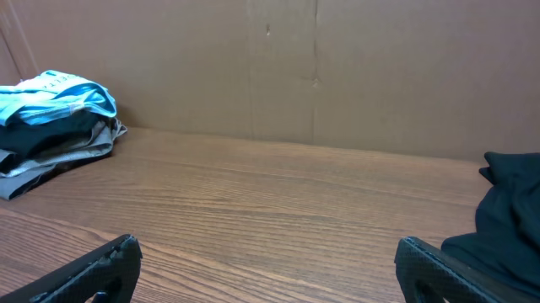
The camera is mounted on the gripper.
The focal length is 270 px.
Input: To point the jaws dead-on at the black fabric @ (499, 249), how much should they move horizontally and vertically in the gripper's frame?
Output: It's 27.4 centimetres to the right and 16.9 centimetres down in the gripper's frame.
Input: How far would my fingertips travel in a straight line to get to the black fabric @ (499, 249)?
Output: 36.6 centimetres in a straight line.
